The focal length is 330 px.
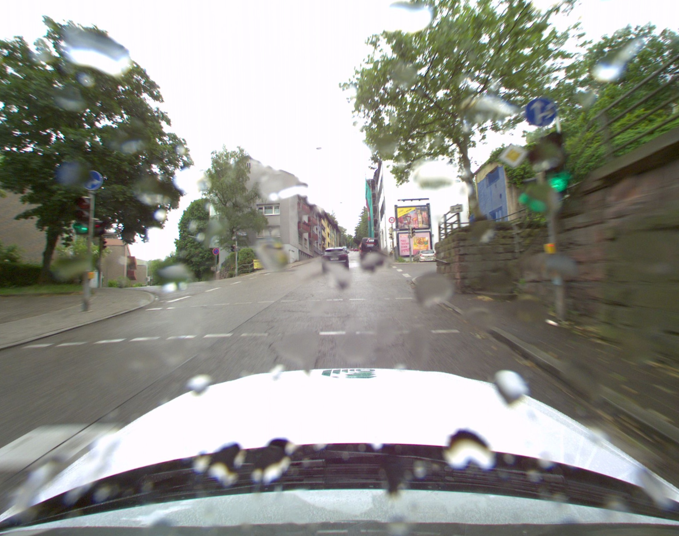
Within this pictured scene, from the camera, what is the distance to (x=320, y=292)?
37.7ft

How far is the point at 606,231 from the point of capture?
4681 mm

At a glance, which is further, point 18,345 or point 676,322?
point 18,345

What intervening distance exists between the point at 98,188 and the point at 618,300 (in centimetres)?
1299

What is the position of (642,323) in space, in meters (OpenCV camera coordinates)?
(3.70, 0.66, 4.00)

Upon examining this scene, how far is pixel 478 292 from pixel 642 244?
18.4 feet

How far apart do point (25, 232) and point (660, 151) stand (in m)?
38.5

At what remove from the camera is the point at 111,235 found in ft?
221

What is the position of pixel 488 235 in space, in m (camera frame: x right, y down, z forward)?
(4.38, -0.96, 9.50)

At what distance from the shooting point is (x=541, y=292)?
6.97 m

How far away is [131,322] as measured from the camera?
8.20 m

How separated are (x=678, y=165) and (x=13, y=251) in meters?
33.9

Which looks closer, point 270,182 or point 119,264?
point 270,182

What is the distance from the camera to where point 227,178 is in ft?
111

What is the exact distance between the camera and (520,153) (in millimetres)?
6123

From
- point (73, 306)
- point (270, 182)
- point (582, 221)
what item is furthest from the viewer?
point (270, 182)

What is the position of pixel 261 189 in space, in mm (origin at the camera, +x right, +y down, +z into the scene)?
(-8994, -8976, 36995)

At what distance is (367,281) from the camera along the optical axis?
48.0 feet

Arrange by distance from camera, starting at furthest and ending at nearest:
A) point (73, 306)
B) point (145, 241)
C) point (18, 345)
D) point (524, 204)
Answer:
point (524, 204), point (145, 241), point (73, 306), point (18, 345)

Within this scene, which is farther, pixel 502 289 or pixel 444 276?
pixel 444 276

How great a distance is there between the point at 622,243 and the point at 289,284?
12342mm

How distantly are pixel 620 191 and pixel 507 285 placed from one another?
4.46 m

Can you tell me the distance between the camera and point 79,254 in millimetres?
33963
